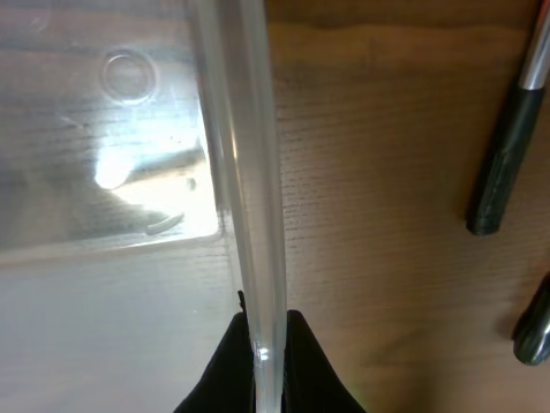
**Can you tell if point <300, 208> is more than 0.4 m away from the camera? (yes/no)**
no

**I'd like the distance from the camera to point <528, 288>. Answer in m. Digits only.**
0.259

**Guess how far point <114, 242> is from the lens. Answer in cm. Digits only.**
18.2

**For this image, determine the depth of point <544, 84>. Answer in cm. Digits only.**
15.9

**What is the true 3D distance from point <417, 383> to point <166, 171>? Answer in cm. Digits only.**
27.6

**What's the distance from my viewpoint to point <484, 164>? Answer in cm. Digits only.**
18.7

